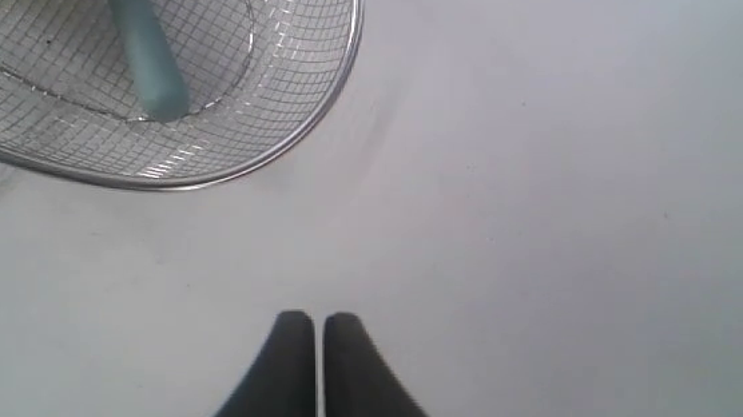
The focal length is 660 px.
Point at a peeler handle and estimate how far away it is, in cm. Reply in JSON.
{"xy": [159, 83], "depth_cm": 32.6}
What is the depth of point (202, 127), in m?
0.357
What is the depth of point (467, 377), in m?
0.374
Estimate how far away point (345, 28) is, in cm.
31.7
